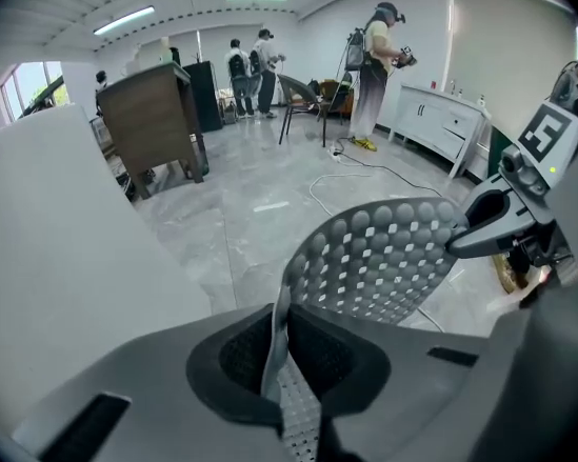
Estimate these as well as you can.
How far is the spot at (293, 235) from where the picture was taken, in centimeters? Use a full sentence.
Looking through the camera, the spot at (293, 235) is about 66.2cm away.
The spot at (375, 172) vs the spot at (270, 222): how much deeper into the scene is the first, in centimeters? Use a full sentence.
The spot at (375, 172) is farther from the camera than the spot at (270, 222) by 37.0cm.
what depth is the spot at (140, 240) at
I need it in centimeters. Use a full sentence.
Seen from the camera, the spot at (140, 240) lies at a depth of 21.0cm.
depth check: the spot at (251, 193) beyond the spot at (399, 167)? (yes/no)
no
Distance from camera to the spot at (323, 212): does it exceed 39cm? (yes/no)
yes
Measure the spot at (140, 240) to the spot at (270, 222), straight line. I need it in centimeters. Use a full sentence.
As the crow flies, the spot at (140, 240) to the spot at (270, 222) is 52.8cm.
